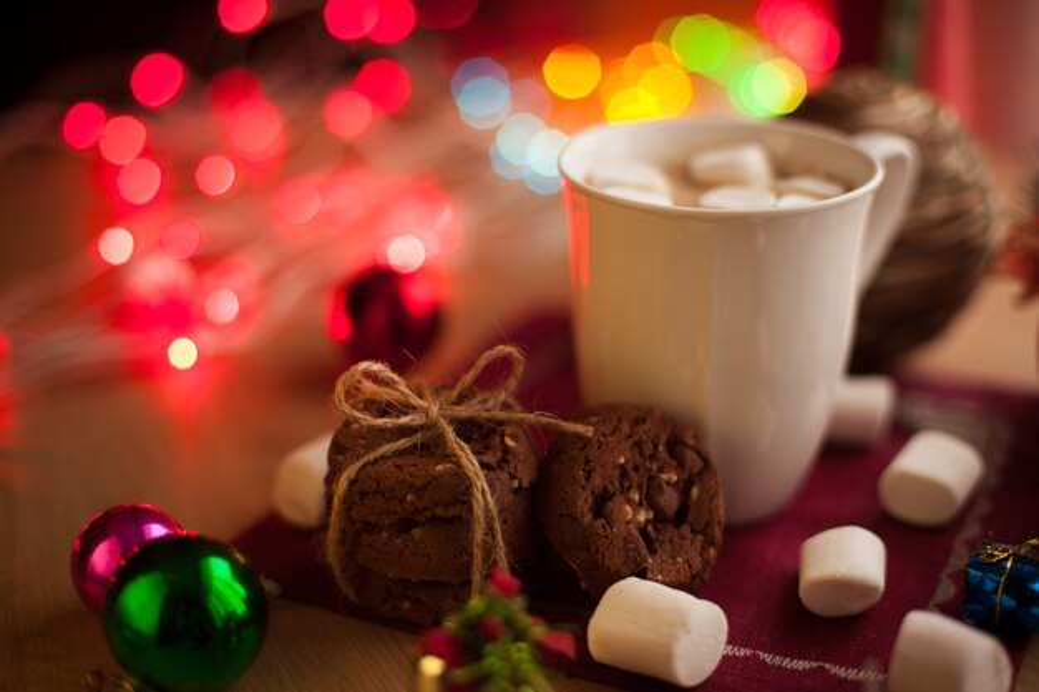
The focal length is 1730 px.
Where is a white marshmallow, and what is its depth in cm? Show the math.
Position in the image: (658, 633)
Opposite edges: (591, 616), (724, 648)
Size in the image = sqrt((724 - 591)**2 + (648 - 616)**2) = 137 px
Actual size ~ 3.2 cm
Distance from the camera = focal length * actual size / size in the image = 1730 * 3.2 / 137 = 40.4 cm
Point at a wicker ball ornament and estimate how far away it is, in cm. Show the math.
Position in the image: (930, 218)
Opposite edges: (900, 82), (930, 337)
Size in the image = sqrt((930 - 900)**2 + (337 - 82)**2) = 257 px
Actual size ~ 8.0 cm
Distance from the camera = focal length * actual size / size in the image = 1730 * 8.0 / 257 = 53.9 cm
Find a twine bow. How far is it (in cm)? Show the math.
Position in the image: (429, 422)
Opposite edges: (336, 482), (585, 425)
Size in the image = sqrt((585 - 336)**2 + (482 - 425)**2) = 255 px
Actual size ~ 6.5 cm
Distance from the camera = focal length * actual size / size in the image = 1730 * 6.5 / 255 = 44.1 cm
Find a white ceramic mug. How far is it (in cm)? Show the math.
Position in the image: (729, 291)
Opposite edges: (729, 520), (749, 121)
Size in the image = sqrt((749 - 729)**2 + (520 - 121)**2) = 400 px
Actual size ~ 10.6 cm
Distance from the camera = focal length * actual size / size in the image = 1730 * 10.6 / 400 = 45.8 cm
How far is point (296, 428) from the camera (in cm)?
53.5
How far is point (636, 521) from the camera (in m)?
0.438
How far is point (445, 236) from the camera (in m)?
0.670
